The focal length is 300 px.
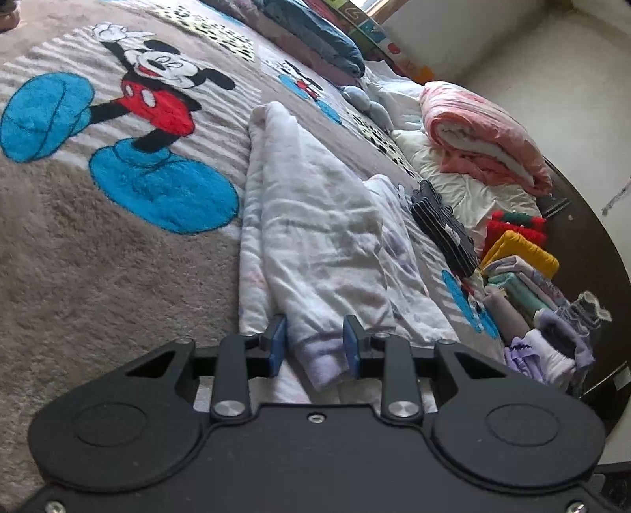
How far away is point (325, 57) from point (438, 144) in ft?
1.92

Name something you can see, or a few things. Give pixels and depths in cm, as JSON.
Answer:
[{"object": "pink rolled quilt", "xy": [485, 138], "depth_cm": 85.2}, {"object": "Mickey Mouse blanket", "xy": [118, 257], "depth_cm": 11.9}, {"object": "white garment", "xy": [315, 236], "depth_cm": 19.1}, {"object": "purple cuff", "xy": [327, 362], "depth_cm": 13.6}]

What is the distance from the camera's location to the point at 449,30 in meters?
1.33

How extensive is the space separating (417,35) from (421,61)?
0.621 feet

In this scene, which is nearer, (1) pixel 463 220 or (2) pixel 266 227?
(2) pixel 266 227

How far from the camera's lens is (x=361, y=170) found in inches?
18.93

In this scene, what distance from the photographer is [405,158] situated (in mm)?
1006

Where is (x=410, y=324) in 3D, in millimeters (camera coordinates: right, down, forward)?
(68, 51, 204)

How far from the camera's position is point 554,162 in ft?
3.50

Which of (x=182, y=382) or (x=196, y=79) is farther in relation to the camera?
(x=196, y=79)

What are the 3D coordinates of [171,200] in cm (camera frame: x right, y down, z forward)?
(-9.0, -3.3, 16.4)

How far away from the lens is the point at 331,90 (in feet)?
2.99

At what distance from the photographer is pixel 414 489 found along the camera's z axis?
0.123 feet

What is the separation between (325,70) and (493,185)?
2.567ft

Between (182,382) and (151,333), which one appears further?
(151,333)

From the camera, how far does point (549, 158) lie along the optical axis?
3.583ft

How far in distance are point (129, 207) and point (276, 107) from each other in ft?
0.61

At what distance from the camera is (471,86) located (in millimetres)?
1539
